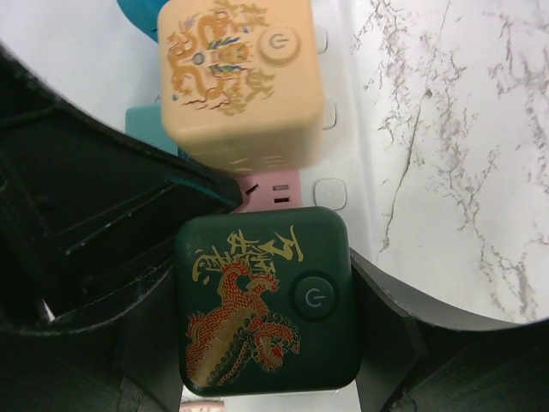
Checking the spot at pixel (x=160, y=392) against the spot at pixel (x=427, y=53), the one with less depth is the spot at pixel (x=160, y=392).
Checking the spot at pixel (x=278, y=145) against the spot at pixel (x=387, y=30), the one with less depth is the spot at pixel (x=278, y=145).
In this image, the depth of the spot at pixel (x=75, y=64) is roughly 21.9 centimetres.
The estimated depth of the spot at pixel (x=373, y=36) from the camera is 20.7 centimetres.
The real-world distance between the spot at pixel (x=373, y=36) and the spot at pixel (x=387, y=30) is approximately 0.9 centimetres.
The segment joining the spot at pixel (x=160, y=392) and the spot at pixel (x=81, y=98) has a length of 19.4 centimetres.
